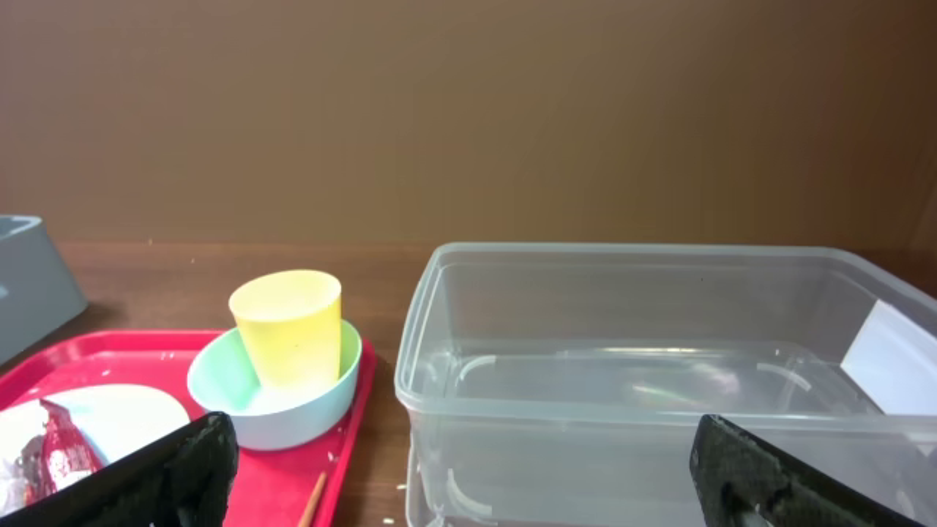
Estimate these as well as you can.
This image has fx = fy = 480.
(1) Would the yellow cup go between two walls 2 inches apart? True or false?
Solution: false
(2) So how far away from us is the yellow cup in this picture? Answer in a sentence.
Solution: From where the picture was taken, the yellow cup is about 13.2 inches away.
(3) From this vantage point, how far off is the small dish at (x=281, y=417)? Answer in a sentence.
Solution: The distance from the camera to the small dish at (x=281, y=417) is 11.8 inches.
